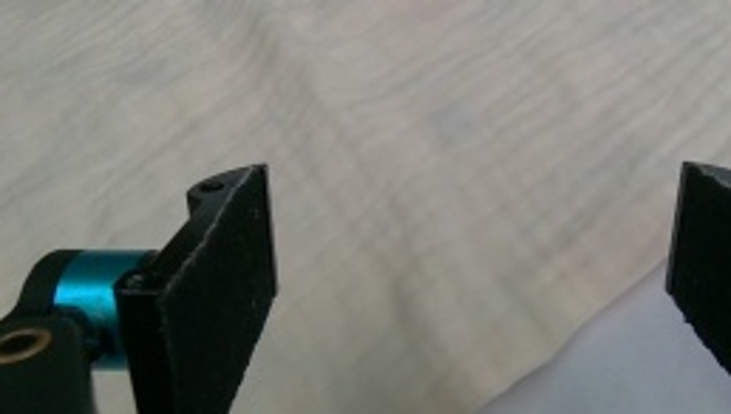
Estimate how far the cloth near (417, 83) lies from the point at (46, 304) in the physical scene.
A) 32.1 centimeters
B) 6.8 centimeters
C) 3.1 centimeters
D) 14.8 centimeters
D) 14.8 centimeters

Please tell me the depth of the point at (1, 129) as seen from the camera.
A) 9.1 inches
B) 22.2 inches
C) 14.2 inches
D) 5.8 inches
A) 9.1 inches

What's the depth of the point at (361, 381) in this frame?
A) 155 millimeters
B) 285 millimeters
A) 155 millimeters

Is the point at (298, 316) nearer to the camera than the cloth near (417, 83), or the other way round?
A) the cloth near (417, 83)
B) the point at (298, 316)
B) the point at (298, 316)

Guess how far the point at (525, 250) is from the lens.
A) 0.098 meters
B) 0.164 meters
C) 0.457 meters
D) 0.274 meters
B) 0.164 meters

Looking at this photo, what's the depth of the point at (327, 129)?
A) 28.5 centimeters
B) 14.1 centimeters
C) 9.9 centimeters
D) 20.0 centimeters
D) 20.0 centimeters

